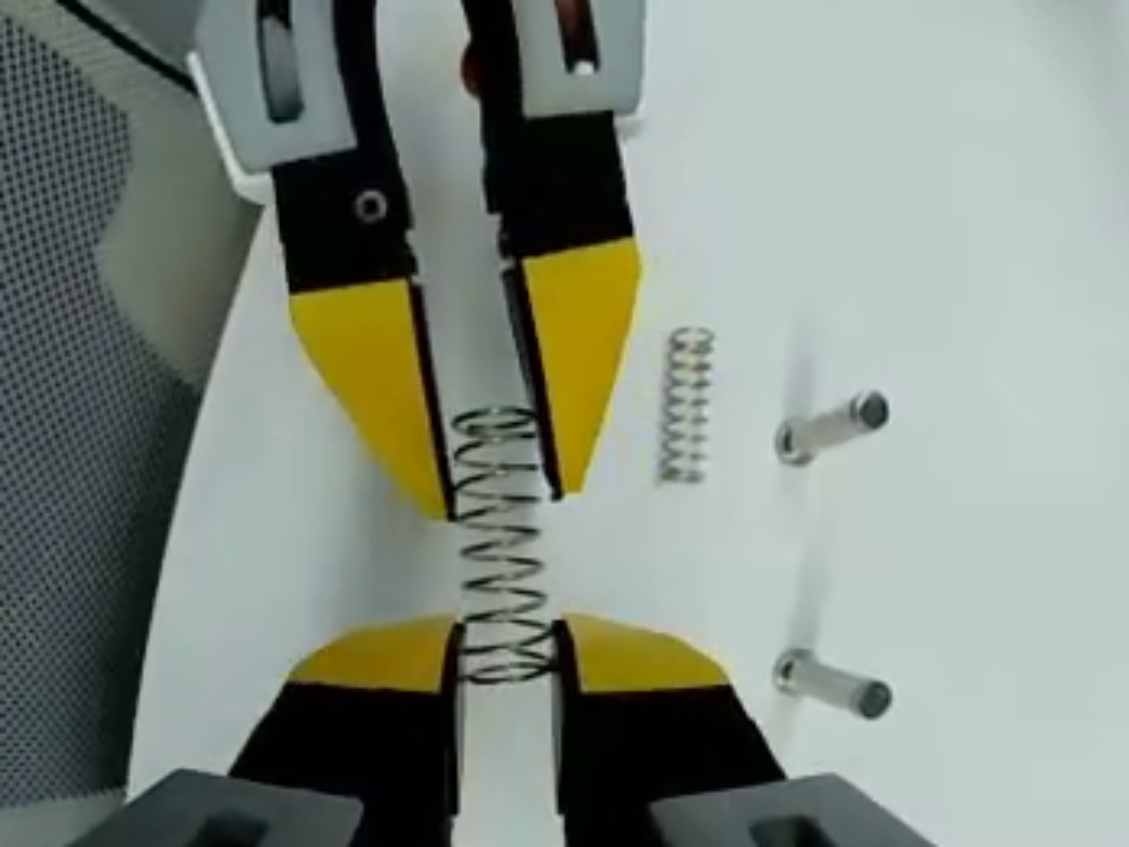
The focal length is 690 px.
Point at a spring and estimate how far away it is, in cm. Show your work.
Pixel: (692, 348)
Opposite edges: (679, 483), (691, 327)
Span in the image = sqrt((691 - 679)**2 + (483 - 327)**2) = 156 px
True span ~ 5.5 cm
Depth = focal length * true span / span in the image = 690 * 5.5 / 156 = 24.3 cm
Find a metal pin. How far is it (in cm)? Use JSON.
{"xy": [806, 433], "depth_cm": 20.7}
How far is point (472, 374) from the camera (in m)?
0.24
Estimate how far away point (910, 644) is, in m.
0.20
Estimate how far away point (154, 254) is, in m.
0.25
